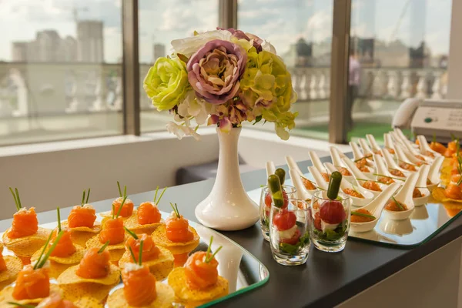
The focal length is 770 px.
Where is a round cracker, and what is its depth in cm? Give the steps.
Position in the image: (78, 279)
Endpoints: (58, 277), (119, 276)
Size in the image = √((119 - 58)² + (277 - 276)²) = 61 px
Real size ≈ 7.2 cm
Depth = focal length · real size / size in the image = 770 · 7.2 / 61 = 90.9 cm
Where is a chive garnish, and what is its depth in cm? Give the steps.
Position in the image: (48, 252)
Endpoints: (35, 269), (63, 231)
Size in the image = √((63 - 35)² + (269 - 231)²) = 47 px
Real size ≈ 5.2 cm
Depth = focal length · real size / size in the image = 770 · 5.2 / 47 = 85.2 cm
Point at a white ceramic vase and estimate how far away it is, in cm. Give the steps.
Position in the image: (228, 192)
Endpoints: (227, 230), (232, 128)
Size in the image = √((232 - 227)² + (230 - 128)²) = 102 px
Real size ≈ 15.0 cm
Depth = focal length · real size / size in the image = 770 · 15.0 / 102 = 113.2 cm
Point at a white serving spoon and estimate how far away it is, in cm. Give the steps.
Position in the image: (375, 209)
Endpoints: (356, 231), (396, 182)
Size in the image = √((396 - 356)² + (231 - 182)²) = 63 px
Real size ≈ 9.5 cm
Depth = focal length · real size / size in the image = 770 · 9.5 / 63 = 116.1 cm
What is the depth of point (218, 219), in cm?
112.2
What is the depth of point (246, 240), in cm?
109.3
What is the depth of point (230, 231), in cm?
113.0
